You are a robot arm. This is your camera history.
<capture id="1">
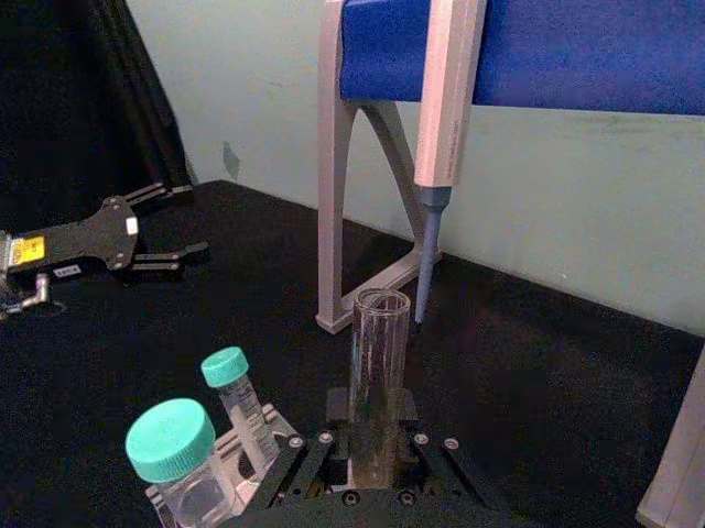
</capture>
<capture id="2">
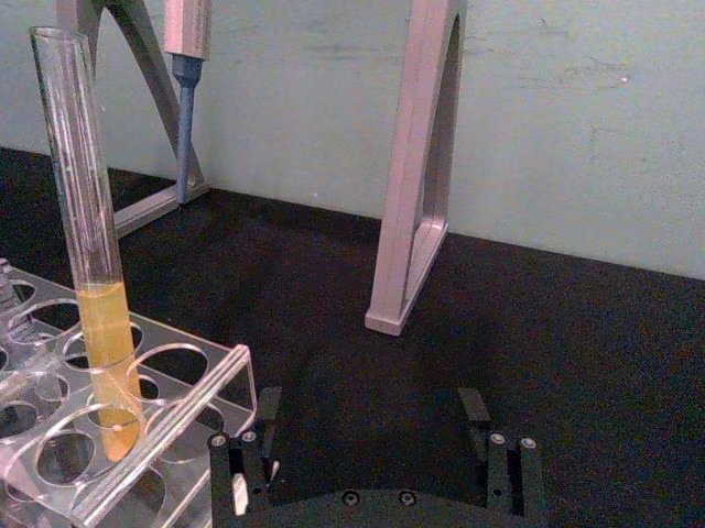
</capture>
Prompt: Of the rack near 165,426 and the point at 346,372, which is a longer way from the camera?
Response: The point at 346,372

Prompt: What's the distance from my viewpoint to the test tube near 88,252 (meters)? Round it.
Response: Approx. 0.16m

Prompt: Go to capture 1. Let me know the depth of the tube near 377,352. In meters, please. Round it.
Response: Approx. 0.13m

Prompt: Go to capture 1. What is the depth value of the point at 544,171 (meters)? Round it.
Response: Approx. 0.37m

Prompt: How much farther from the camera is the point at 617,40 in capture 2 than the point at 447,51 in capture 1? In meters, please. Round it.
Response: 0.10m

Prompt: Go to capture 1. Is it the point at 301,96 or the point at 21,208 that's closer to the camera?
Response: The point at 301,96

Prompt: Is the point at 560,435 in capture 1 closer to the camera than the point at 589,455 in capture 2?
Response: No

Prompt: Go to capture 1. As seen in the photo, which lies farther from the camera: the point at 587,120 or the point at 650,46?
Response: The point at 587,120

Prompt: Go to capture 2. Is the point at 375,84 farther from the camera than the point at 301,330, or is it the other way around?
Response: The point at 375,84

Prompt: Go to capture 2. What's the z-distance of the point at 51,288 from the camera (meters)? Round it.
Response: Approx. 0.21m

